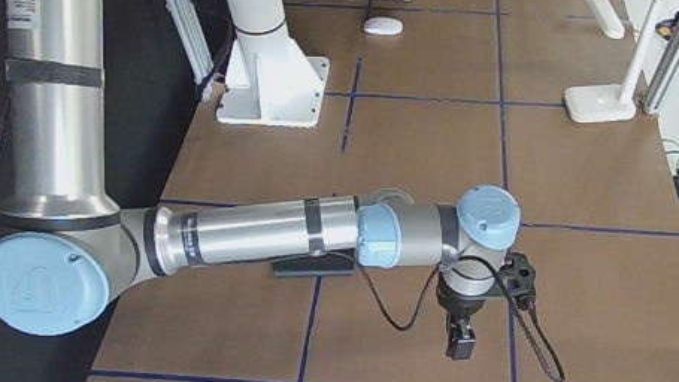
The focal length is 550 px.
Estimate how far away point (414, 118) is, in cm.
143.0
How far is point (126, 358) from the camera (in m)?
1.06
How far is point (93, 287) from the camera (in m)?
0.57
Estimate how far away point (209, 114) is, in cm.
143.9
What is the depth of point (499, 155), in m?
1.36
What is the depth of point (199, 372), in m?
1.04
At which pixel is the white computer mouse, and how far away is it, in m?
(382, 26), 1.631 m
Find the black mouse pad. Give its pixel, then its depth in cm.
(311, 264), 115.1 cm
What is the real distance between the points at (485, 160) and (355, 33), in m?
0.61
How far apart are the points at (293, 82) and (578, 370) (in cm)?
96.9
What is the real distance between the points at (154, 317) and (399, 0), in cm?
119.7
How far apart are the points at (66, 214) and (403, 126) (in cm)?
94.5
